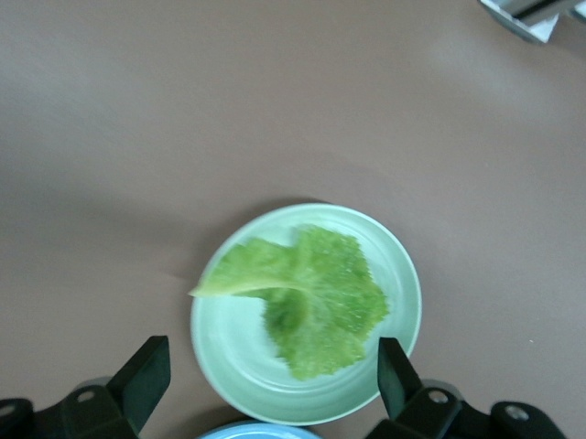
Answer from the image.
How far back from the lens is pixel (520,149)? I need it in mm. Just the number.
346
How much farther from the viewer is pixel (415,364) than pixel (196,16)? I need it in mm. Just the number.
81
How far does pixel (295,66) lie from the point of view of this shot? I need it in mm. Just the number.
296
